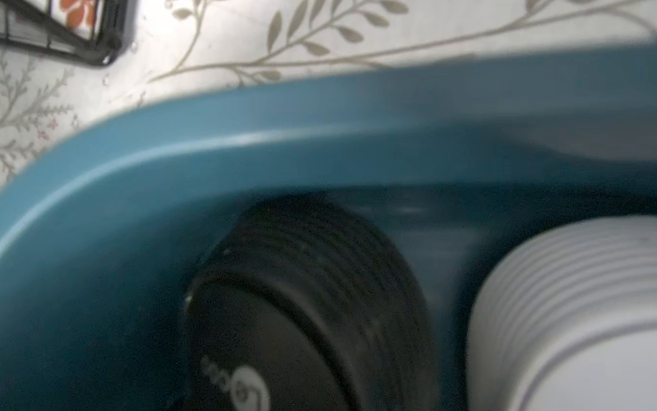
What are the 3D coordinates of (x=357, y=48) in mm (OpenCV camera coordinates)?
(7, -41, 96)

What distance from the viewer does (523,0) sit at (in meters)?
0.091

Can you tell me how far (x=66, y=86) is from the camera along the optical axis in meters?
0.106

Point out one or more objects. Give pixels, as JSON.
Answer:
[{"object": "white ribbed mouse", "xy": [599, 345]}]

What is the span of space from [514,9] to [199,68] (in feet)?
0.288

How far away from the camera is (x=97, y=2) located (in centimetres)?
10.2

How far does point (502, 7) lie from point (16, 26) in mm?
153

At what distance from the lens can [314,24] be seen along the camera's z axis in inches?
3.82

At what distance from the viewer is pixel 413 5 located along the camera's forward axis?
0.094 meters

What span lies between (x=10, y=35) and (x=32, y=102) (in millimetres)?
23

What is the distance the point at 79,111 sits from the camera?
106 millimetres

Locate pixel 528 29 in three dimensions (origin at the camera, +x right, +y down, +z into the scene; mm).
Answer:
(50, -41, 91)

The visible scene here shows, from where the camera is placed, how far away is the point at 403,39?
95 millimetres

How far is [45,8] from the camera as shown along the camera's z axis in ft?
0.345
